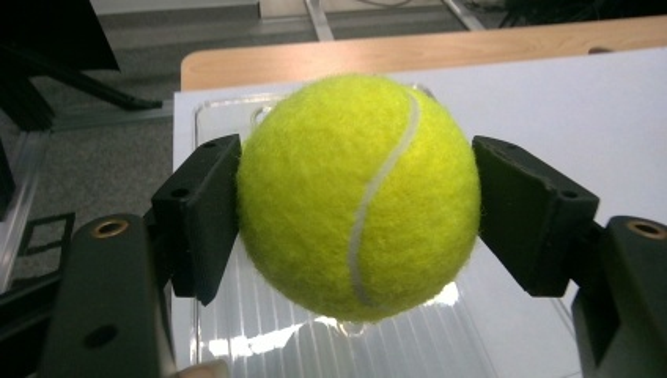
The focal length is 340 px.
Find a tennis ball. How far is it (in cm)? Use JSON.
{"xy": [357, 177], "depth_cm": 7.8}
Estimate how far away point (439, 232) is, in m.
0.084
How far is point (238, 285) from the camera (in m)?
0.218
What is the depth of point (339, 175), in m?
0.079
